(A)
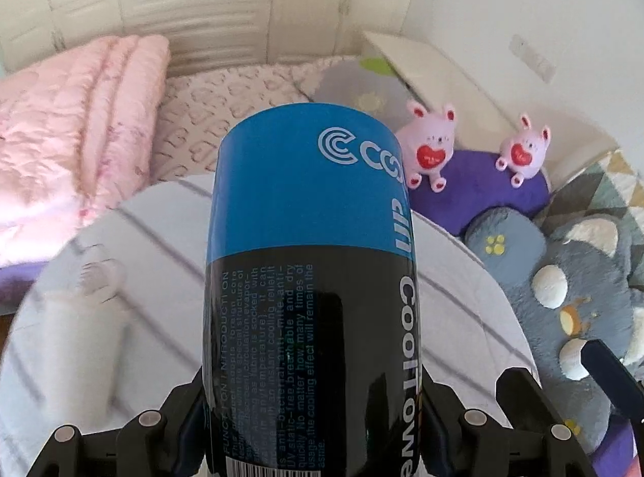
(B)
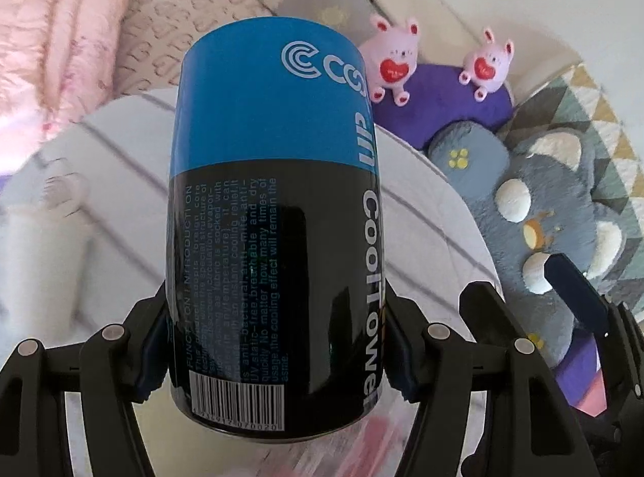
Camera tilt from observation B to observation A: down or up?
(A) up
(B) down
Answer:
(A)
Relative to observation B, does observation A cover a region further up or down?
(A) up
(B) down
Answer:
(A)
